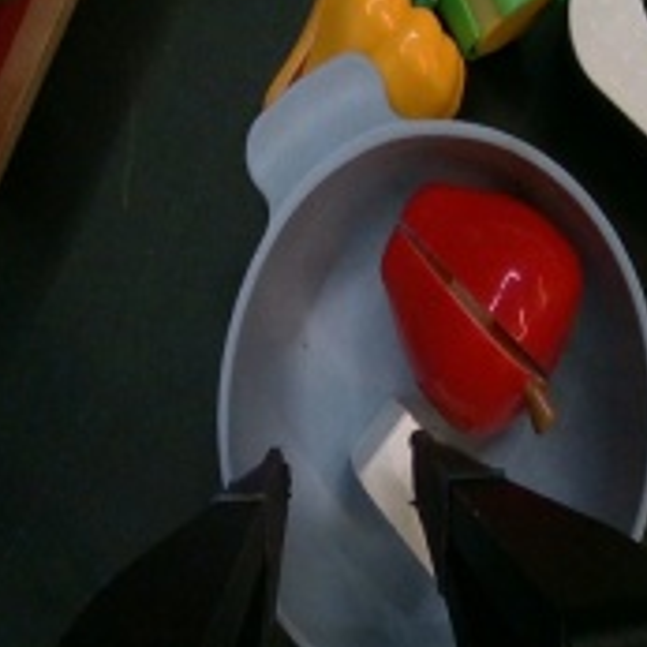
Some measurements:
Could you estimate how far point column 618, row 54 is from the camera, in cm?
=> About 17.8 centimetres.
What's the length of the vector from point column 16, row 211 to point column 1, row 345, in cm?
=> About 3.7 centimetres.
Checking: how far is point column 1, row 345 from my camera right now, in cm?
=> Somewhere near 21.4 centimetres.
I'd like the distance from the camera to point column 271, row 424. (Unit: cm)
=> I'd say 19.2 centimetres.
For the log: distance between point column 143, row 43 and point column 334, row 383, in cm?
=> approx 11.2 centimetres
What depth would a depth sensor at the camera report for point column 16, row 211, in cm?
=> That's 21.3 centimetres.
